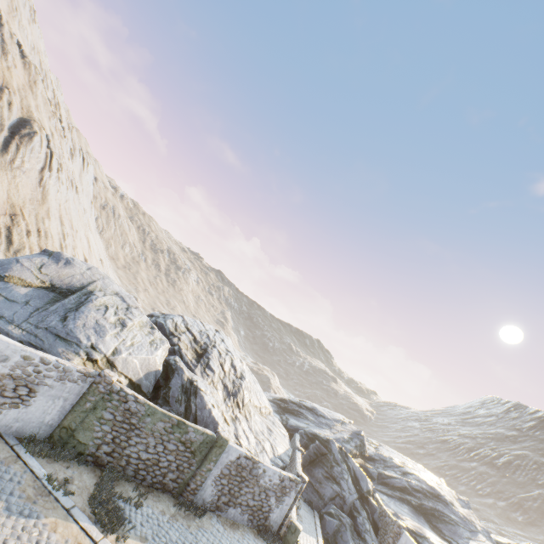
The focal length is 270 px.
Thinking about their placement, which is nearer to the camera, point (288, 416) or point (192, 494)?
point (192, 494)

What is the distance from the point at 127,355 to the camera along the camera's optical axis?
45.3ft

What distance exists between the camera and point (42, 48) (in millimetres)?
52656

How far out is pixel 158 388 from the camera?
52.5 ft

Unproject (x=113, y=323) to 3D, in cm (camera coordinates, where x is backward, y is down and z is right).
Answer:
(-1457, 275, -849)

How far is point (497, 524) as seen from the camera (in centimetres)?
6481

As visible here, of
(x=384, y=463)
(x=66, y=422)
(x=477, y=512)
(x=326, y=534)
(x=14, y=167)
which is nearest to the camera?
(x=66, y=422)

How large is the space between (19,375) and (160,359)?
23.0 ft

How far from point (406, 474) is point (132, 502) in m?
31.7

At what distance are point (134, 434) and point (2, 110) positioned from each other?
35.9 m

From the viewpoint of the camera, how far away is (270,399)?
123ft

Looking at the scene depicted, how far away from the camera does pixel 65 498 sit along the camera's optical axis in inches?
361

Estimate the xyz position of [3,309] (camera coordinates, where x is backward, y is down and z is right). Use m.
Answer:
(-11.38, 1.58, -11.22)

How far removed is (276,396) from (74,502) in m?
34.5

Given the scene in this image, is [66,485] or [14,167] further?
[14,167]

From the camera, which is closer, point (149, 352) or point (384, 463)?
point (149, 352)

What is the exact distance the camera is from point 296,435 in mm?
26234

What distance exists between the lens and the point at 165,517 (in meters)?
11.3

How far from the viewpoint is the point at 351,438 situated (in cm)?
3020

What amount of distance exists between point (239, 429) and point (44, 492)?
12.1 metres

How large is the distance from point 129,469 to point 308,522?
14.2 m

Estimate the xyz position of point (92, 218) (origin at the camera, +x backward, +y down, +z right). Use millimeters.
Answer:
(-65875, -13072, -43539)

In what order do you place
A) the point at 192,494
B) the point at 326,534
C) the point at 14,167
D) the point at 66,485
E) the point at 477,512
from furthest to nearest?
the point at 477,512 > the point at 14,167 > the point at 326,534 > the point at 192,494 > the point at 66,485
